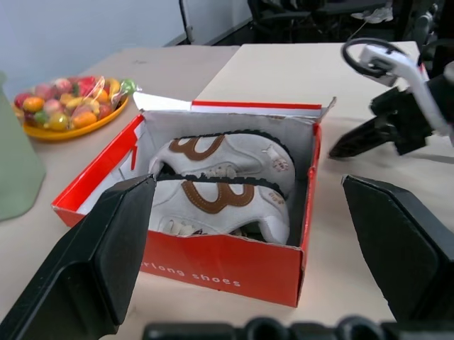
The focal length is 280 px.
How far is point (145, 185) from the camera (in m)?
0.093
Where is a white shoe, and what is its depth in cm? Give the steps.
Location: (225, 155)
Opposite edges: (161, 147), (294, 169)
Apparent size = √((294 − 161)² + (169 − 147)²) = 135 px
True size ≈ 13.9 cm
Distance from the camera = focal length × true size ÷ apparent size = 280 × 13.9 ÷ 135 = 28.8 cm
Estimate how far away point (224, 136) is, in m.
0.285
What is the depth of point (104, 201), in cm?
7.4
